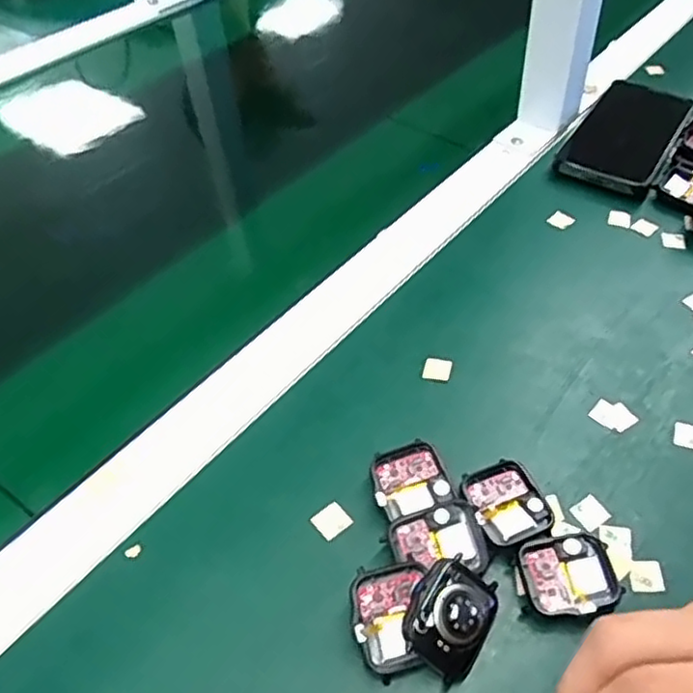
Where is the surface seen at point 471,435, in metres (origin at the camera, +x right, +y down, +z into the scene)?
(0.071, 0.051, 0.368)

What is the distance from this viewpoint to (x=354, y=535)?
0.326 metres

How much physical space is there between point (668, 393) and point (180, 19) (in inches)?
26.83

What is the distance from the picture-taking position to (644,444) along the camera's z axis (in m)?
0.347

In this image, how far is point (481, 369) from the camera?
0.395 m

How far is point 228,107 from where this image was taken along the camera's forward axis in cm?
86.2

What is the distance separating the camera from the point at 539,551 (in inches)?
12.01

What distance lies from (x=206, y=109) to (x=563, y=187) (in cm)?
51.4

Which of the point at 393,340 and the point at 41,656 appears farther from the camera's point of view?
the point at 393,340

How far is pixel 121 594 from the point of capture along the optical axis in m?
0.317

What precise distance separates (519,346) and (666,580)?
0.160 meters

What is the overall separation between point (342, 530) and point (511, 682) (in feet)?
0.346

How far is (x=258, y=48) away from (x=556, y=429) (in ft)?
3.895

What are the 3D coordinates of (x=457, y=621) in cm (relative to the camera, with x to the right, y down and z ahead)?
(4.7, 11.7, 27.5)

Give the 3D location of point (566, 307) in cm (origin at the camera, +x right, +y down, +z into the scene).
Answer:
(14.5, -2.5, 42.6)

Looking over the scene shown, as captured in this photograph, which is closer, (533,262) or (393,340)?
(393,340)

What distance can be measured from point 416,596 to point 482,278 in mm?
228

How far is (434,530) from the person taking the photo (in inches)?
12.28

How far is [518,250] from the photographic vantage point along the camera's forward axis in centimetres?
46.0

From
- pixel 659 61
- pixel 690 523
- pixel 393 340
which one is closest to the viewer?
pixel 690 523

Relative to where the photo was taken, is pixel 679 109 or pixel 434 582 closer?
pixel 434 582

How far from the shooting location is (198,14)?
2.549ft

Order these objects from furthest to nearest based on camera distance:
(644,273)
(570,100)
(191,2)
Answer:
1. (191,2)
2. (570,100)
3. (644,273)
